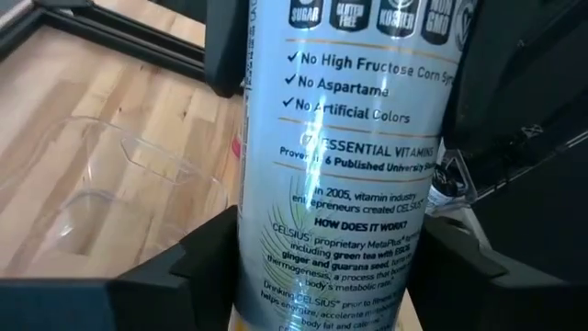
Fingertips: closer than 1.6 inches to the can seen at column 352, row 69? Reply YES or NO. NO.
